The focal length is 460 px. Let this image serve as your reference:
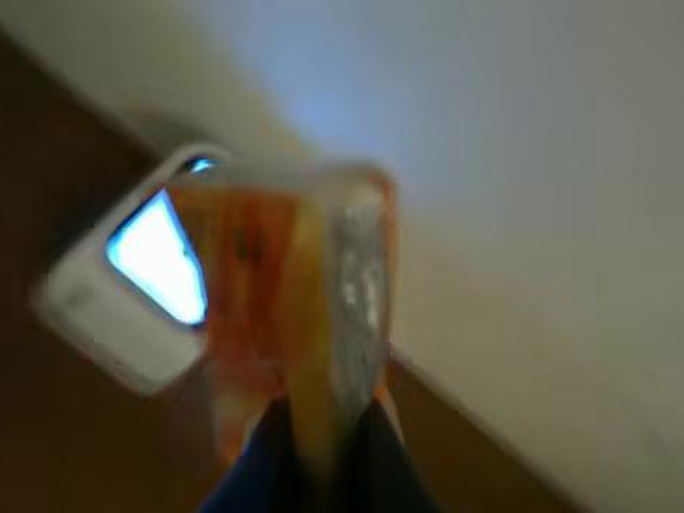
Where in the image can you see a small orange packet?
(292,278)

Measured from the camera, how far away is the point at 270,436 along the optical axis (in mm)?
74

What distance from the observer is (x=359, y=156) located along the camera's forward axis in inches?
10.62

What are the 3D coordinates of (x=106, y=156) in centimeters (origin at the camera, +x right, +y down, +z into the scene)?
(-16.6, -7.1, 31.6)

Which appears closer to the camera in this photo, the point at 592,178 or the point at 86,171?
the point at 592,178

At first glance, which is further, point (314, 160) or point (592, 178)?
point (314, 160)

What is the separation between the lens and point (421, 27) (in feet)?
0.68

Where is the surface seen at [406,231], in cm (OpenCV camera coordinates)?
(4.1, -1.6, 29.9)

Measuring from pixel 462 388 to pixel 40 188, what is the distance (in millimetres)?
360

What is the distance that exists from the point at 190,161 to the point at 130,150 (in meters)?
0.10

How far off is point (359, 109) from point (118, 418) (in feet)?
0.74

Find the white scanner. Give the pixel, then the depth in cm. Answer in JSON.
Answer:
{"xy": [137, 291], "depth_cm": 23.3}

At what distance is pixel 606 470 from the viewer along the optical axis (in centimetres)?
42.0

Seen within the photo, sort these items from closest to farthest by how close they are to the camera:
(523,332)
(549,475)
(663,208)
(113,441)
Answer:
(663,208) → (113,441) → (523,332) → (549,475)

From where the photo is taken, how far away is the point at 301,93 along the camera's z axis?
25.4cm

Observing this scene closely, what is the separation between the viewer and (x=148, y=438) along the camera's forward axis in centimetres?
27.4

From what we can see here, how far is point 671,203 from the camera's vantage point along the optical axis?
22.6 cm

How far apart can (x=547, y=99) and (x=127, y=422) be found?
0.28 meters

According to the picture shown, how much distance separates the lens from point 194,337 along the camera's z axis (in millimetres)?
244
